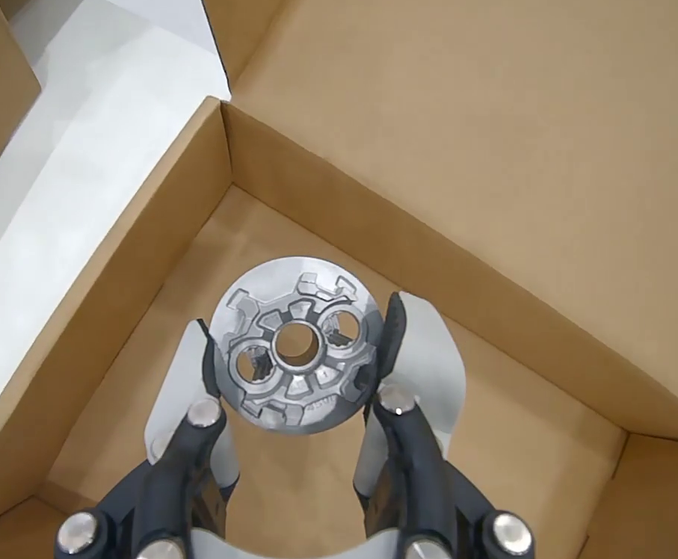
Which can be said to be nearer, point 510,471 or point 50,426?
point 50,426

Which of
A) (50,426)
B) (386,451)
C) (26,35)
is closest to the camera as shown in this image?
(386,451)

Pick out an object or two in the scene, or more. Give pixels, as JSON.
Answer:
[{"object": "round grey metal disc", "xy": [297, 344]}]

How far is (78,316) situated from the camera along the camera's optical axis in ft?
0.431

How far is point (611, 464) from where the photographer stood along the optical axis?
0.235 meters

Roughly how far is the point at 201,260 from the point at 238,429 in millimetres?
98

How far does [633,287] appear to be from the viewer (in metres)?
0.160

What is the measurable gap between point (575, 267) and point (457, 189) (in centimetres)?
6.3

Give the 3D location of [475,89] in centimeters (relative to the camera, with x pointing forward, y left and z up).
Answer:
(15.4, -5.6, 7.9)

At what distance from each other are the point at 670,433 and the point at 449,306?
14.9 cm

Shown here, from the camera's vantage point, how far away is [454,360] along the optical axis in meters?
0.098

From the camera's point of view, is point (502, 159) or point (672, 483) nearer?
point (502, 159)

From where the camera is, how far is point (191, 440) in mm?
77

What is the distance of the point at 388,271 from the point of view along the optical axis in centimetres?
21.2

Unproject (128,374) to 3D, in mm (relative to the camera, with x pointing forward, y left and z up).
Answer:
(184, 115, -53)

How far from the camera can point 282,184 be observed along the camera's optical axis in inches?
7.29

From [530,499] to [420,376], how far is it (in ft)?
0.631

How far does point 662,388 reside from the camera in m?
0.168
